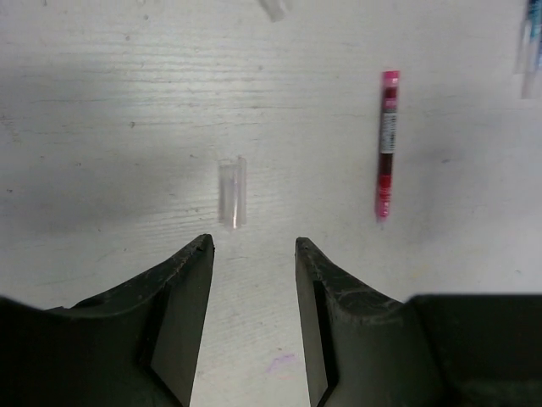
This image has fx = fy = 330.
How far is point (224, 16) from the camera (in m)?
0.18
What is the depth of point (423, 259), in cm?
32.0
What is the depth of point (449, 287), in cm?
35.3
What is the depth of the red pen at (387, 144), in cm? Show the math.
True size ≈ 11.4 cm
Opposite edges: (383, 220), (391, 72)
Size in pixels = √((391 - 383)² + (220 - 72)²) = 148 px
Depth = focal length · true size / size in pixels = 330 · 11.4 / 148 = 25.4 cm
